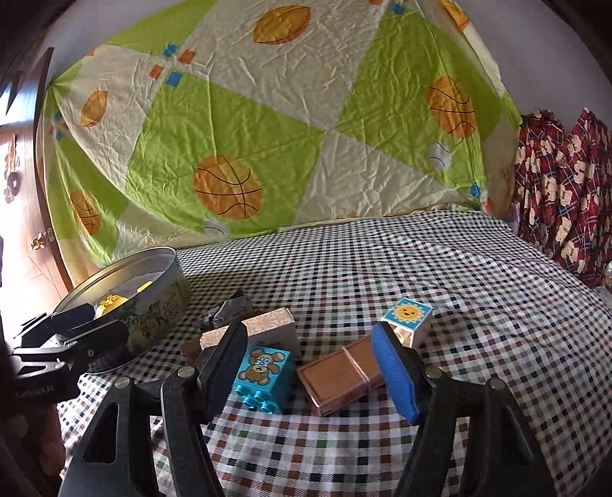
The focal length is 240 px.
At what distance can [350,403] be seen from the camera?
14.0 centimetres

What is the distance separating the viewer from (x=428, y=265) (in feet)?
0.985

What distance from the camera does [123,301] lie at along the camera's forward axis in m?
0.267

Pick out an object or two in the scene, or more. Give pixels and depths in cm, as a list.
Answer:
- teal bear brick (262,369): 14.8 cm

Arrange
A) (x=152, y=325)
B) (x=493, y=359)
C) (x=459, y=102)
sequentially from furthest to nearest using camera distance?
(x=459, y=102)
(x=152, y=325)
(x=493, y=359)

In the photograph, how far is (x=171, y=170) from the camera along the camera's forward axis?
1.544ft

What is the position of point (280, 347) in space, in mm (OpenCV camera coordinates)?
(-21, 80, 180)

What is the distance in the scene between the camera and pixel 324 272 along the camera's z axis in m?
0.334

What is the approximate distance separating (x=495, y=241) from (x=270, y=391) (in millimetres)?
434

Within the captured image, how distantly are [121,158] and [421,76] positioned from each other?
768 millimetres

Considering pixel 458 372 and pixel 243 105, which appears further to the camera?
pixel 243 105

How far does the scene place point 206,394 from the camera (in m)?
0.063

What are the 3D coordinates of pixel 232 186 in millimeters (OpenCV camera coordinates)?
(-163, -139, 492)

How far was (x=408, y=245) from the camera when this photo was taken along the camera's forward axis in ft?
1.234

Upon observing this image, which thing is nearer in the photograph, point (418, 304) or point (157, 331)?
point (418, 304)

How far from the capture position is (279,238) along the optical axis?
521 mm

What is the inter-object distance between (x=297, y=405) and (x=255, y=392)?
0.035 metres

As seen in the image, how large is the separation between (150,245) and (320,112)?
1.832ft
